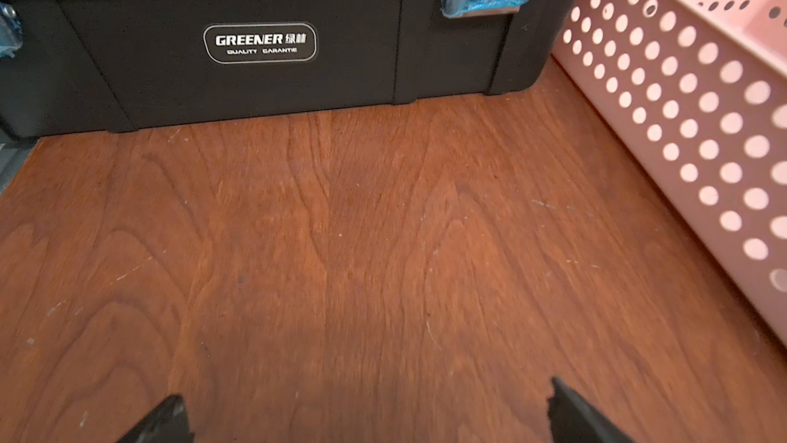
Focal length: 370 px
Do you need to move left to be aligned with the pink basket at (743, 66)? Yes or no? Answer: No.
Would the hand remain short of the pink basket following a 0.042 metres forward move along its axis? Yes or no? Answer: Yes.
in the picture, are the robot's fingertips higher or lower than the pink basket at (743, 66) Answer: Lower.
